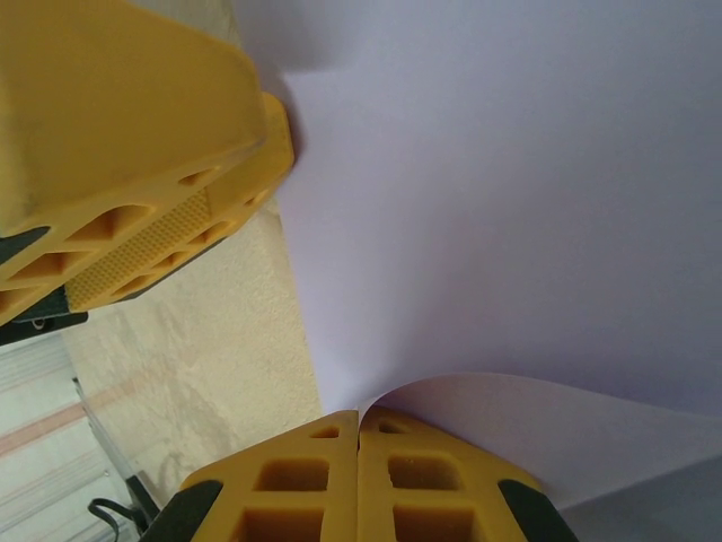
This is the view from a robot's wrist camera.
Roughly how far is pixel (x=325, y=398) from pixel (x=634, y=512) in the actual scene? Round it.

0.07 meters

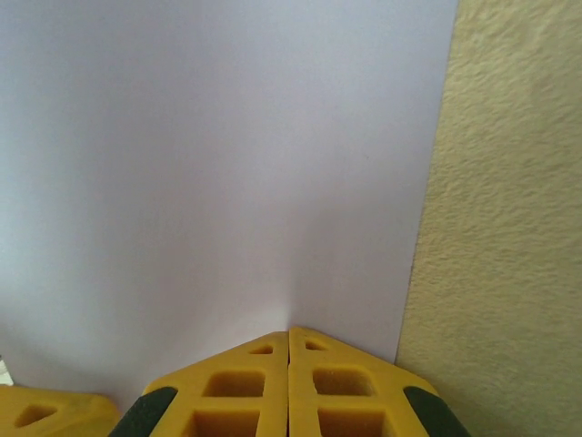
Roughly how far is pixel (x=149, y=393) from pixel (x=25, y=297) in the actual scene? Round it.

0.11 meters

